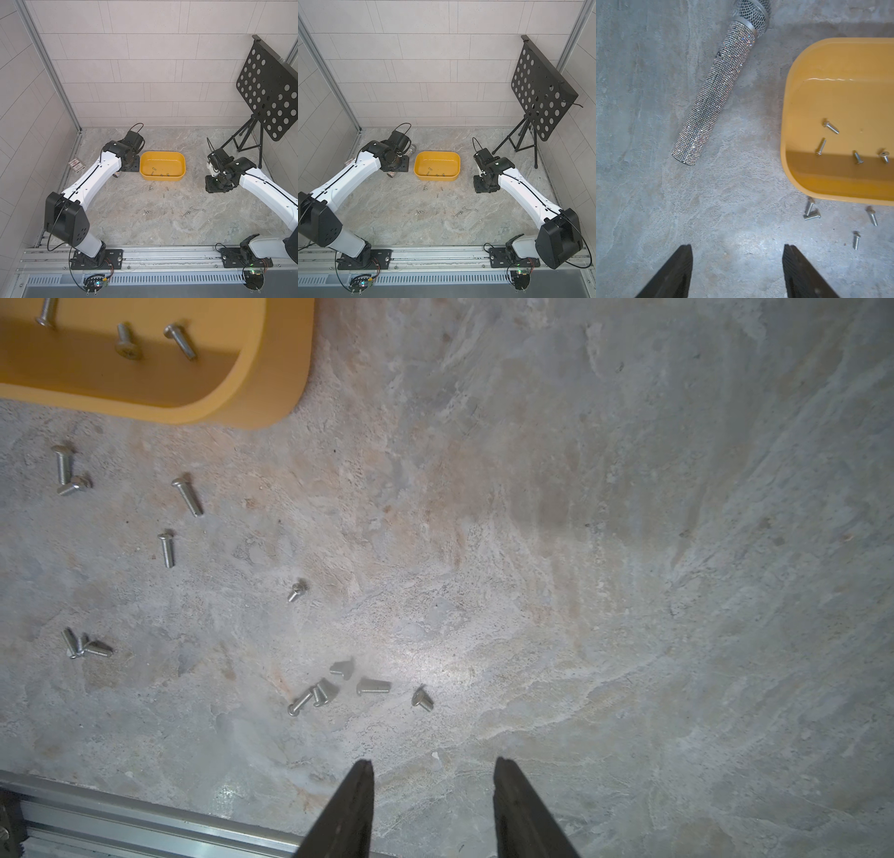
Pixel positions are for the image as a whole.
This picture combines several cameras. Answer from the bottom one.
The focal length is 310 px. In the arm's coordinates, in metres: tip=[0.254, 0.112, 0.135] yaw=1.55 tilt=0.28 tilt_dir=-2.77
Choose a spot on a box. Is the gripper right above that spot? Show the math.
Box: at (285, 362)
Going straight down, the gripper lands at: (456, 633)
Error right in the picture ≈ -0.083 m
Error up in the picture ≈ 0.141 m
Picture right, in the arm's axes = (cos(yaw), sin(yaw)) = (cos(1.55), sin(1.55)) = (0.021, 1.000)
Picture up, in the arm's axes = (-sin(yaw), cos(yaw)) = (-1.000, 0.021)
Move = error right × picture right + error up × picture up = -0.083 × (0.021, 1.000) + 0.141 × (-1.000, 0.021) = (-0.143, -0.080) m
New position = tip + move = (0.254, 0.112) + (-0.143, -0.080) = (0.111, 0.032) m
Distance to move = √((-0.143)² + (-0.080)²) = 0.164 m
Lined up (within 0.02 m)? 0.164 ≥ 0.02, so no
